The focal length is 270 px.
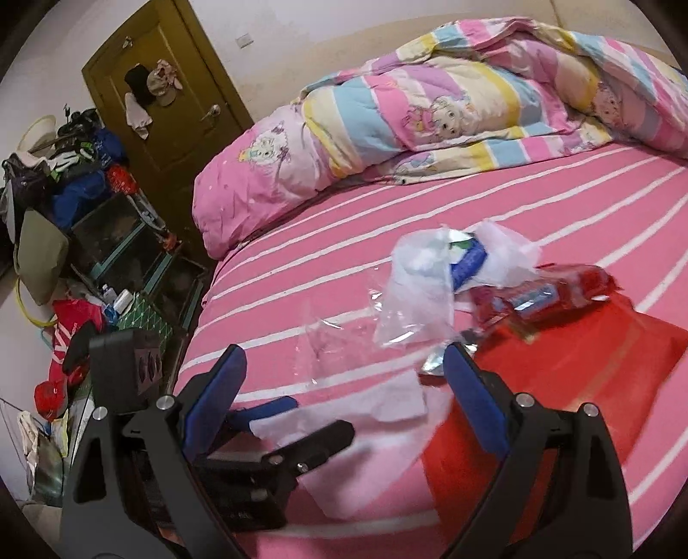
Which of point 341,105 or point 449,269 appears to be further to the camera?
point 341,105

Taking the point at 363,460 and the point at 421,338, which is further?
the point at 421,338

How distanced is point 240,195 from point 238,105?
1.138 meters

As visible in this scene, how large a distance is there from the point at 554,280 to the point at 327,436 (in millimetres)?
158

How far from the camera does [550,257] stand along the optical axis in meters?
0.209

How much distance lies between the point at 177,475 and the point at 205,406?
1.36 inches

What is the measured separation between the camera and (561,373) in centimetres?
9.4

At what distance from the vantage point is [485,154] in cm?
36.5

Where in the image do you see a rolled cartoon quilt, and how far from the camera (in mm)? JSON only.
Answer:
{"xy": [430, 107], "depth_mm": 374}

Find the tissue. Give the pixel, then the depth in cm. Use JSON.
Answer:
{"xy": [387, 403], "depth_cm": 14.6}

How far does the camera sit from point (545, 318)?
12.4cm

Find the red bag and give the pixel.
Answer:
(580, 379)

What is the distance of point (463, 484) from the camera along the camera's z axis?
9.8cm

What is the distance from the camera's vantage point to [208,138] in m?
1.240

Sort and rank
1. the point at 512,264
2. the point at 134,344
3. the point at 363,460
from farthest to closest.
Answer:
the point at 512,264 → the point at 363,460 → the point at 134,344

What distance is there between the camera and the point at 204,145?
125.8 centimetres

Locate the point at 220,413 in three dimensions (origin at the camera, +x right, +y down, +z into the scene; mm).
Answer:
(-49, 53, 85)

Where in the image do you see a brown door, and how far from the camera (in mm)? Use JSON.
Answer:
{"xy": [172, 86], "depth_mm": 967}

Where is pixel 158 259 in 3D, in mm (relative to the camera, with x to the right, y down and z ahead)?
(-1143, -102, 1335)

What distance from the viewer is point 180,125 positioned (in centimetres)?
114.7

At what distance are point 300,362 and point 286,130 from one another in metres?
0.435
